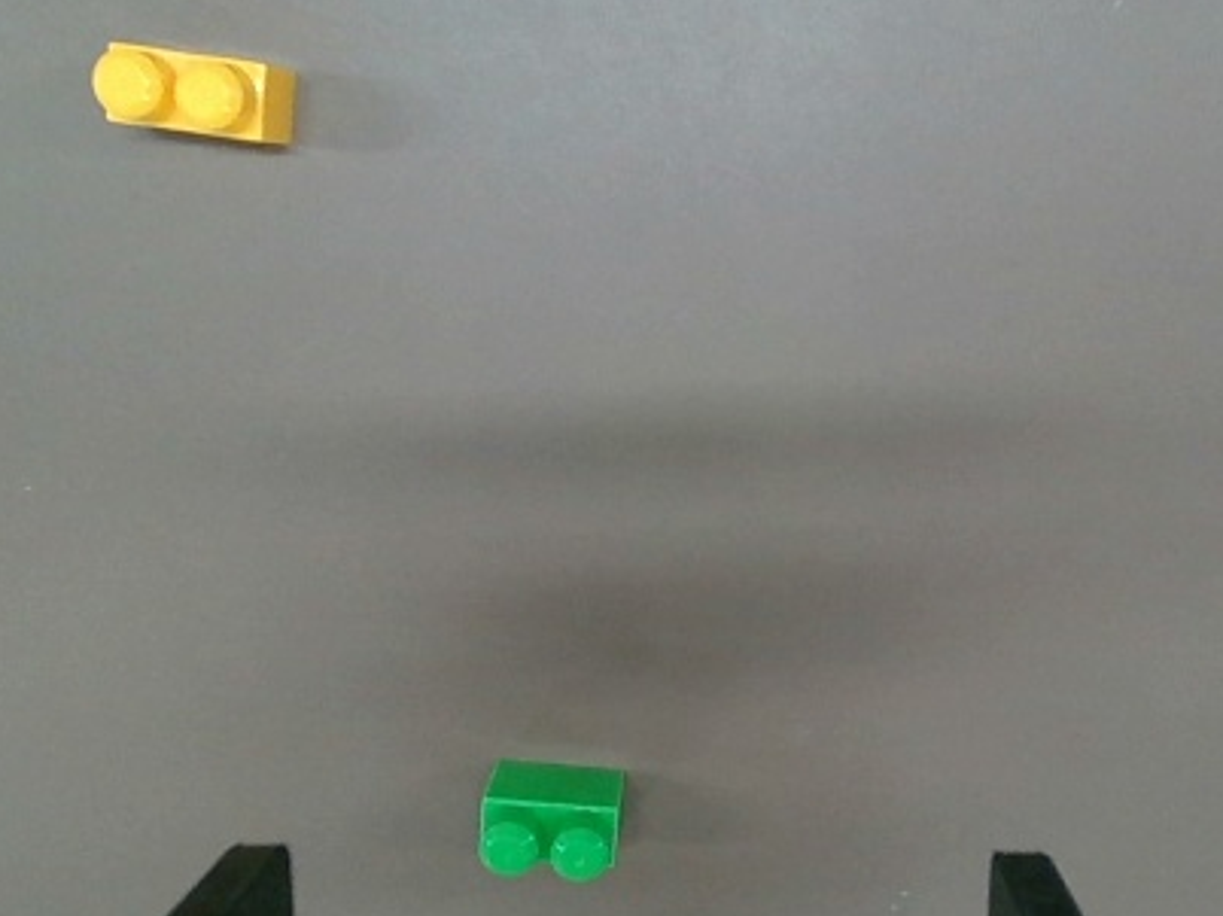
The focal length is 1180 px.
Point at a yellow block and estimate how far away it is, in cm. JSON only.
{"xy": [168, 89], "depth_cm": 45.7}
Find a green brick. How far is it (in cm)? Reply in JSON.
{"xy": [552, 814], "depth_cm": 54.2}
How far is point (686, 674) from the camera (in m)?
0.56
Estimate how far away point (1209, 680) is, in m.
0.57
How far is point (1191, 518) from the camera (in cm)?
55.3
